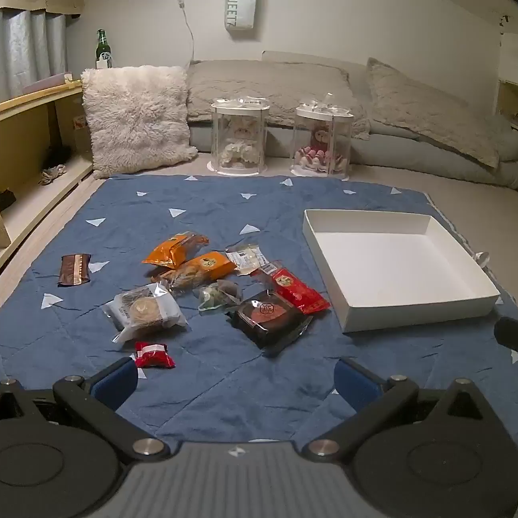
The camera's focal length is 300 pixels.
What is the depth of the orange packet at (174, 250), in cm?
50.7
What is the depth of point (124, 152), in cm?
77.2
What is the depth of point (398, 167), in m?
1.02
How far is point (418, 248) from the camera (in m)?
0.55
